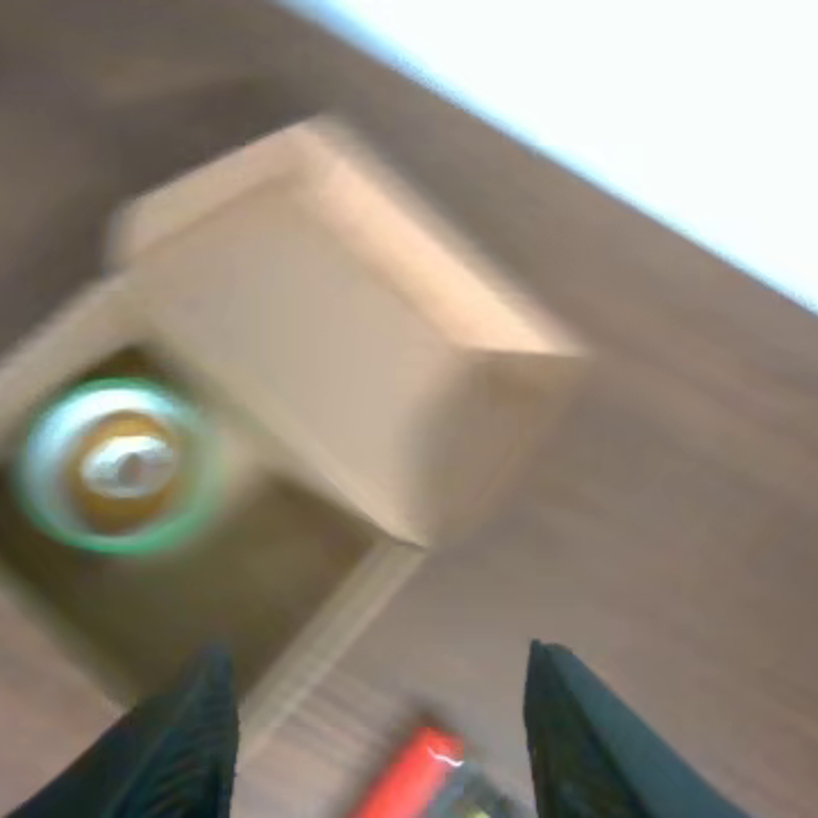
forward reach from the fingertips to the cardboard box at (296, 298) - 29 centimetres
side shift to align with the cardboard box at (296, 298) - left: 5 centimetres
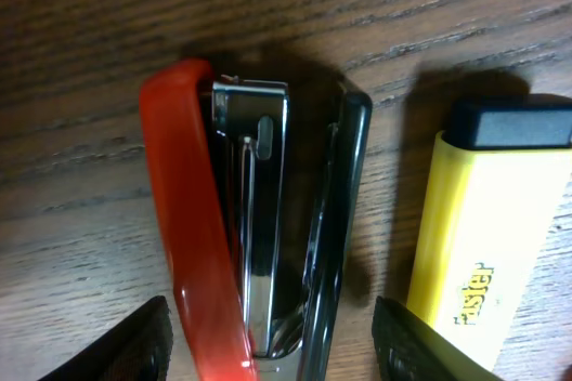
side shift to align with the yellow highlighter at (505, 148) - right: 5 centimetres
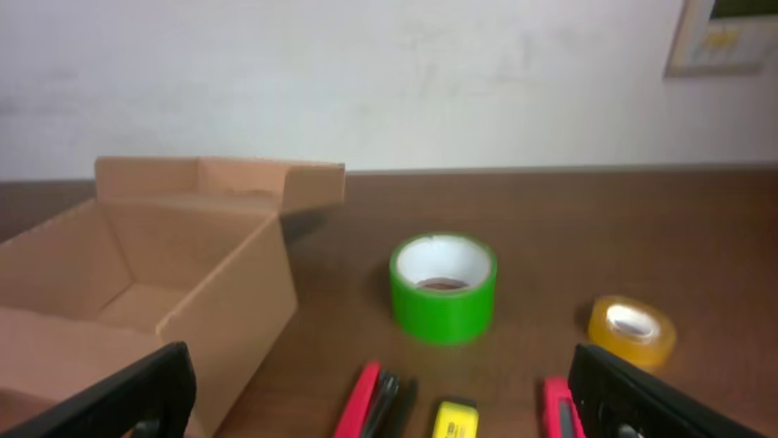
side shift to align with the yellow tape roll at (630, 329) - right: 19 centimetres
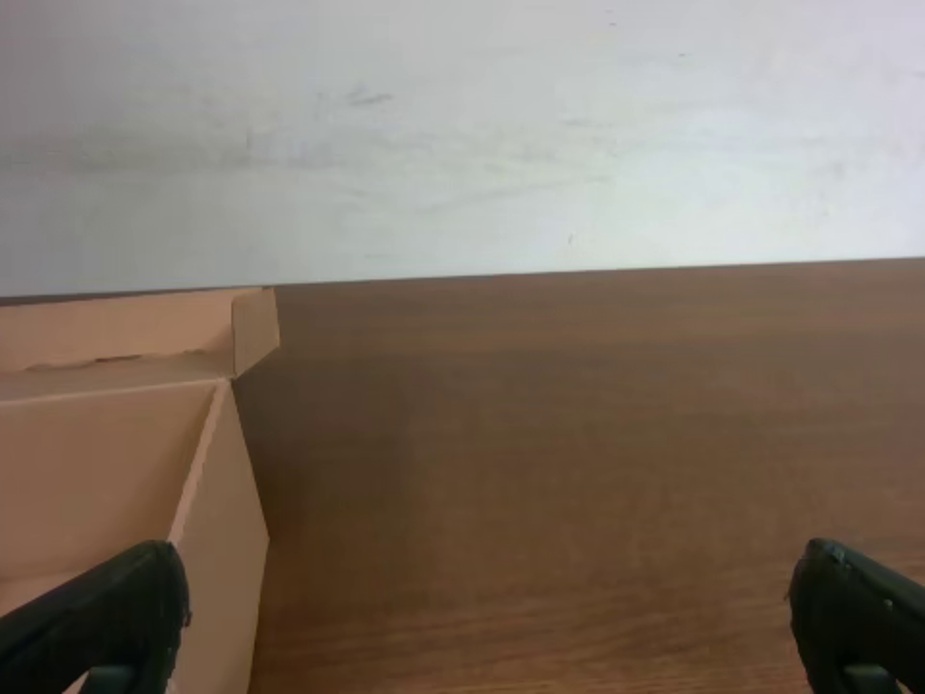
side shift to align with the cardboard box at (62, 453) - left: 19 centimetres
